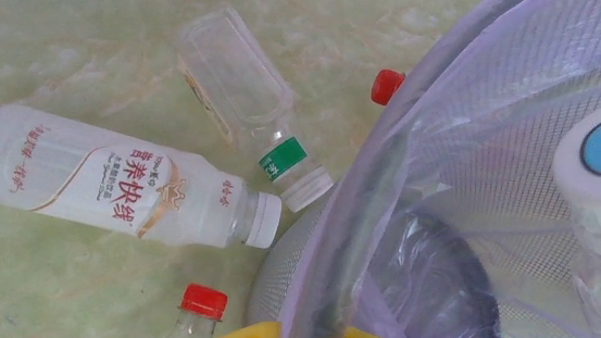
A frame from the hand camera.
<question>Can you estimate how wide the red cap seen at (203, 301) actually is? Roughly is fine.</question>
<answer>Roughly 18 millimeters.</answer>
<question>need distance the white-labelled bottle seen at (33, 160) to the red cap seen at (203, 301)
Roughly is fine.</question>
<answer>Roughly 141 millimeters.</answer>
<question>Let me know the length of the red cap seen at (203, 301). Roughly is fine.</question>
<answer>Roughly 30 millimeters.</answer>
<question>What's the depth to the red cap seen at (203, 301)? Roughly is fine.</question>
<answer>Roughly 290 millimeters.</answer>
